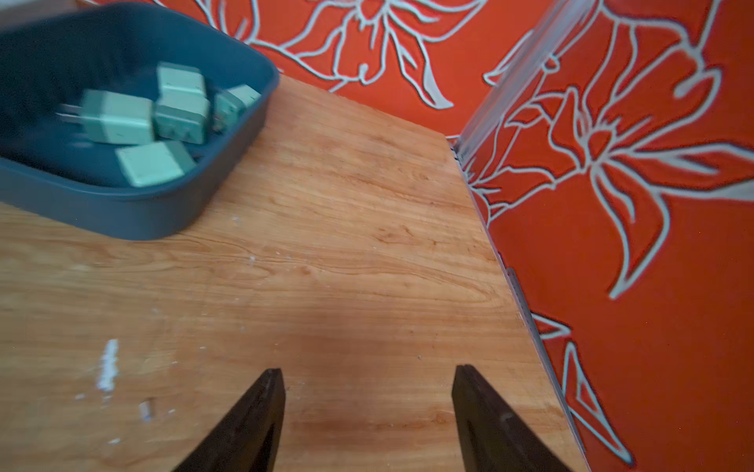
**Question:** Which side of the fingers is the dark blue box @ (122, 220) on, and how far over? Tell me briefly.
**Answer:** From here, 16.3 centimeters left.

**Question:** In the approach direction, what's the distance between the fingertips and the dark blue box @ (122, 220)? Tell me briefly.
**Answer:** Roughly 9.4 centimeters ahead of the tips.

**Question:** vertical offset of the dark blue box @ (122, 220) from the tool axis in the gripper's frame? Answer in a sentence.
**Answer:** Shift 1.5 centimeters up to line up.

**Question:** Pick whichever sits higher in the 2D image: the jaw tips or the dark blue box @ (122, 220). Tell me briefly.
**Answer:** In the 2D image, the dark blue box @ (122, 220) appears higher than the jaw tips.

